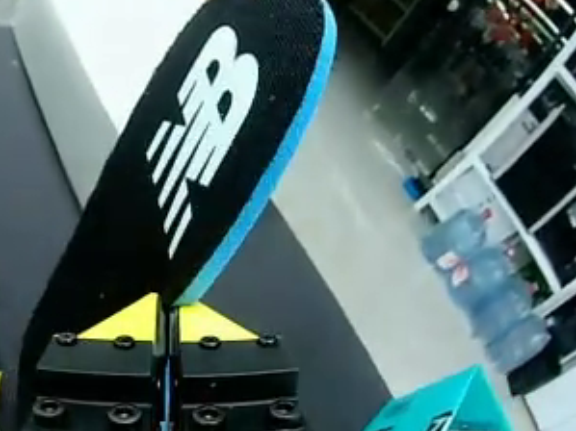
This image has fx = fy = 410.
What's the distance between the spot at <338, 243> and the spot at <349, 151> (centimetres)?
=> around 89.1cm
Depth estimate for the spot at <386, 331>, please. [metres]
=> around 1.938m
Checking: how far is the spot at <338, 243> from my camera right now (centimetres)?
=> around 209.4cm
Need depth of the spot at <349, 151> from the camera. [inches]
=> around 108.6in
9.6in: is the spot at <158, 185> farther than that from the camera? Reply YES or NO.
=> NO
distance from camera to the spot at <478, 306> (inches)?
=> around 93.3in
